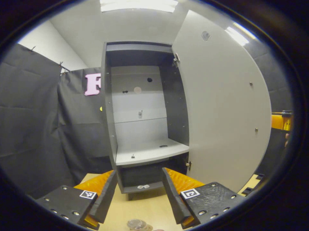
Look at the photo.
Q1. Hey, which is nearer the camera, the shelf at pixel (x=149, y=152) or the spot at (x=61, y=103)? Use a full sentence.
A1. Of the shelf at pixel (x=149, y=152) and the spot at (x=61, y=103), the lower depth value goes to the shelf at pixel (x=149, y=152).

Q2. Who's closer to the camera, the spot at (x=145, y=62) or the spot at (x=87, y=105)? Use a full sentence.
A2. Of the spot at (x=145, y=62) and the spot at (x=87, y=105), the lower depth value goes to the spot at (x=145, y=62).

Q3. Estimate depth: the spot at (x=64, y=65). Use a full sentence.
A3. The camera sees the spot at (x=64, y=65) at a depth of 90.4 cm.

Q4. The spot at (x=91, y=59): less than 100 cm from camera?
A4. nope

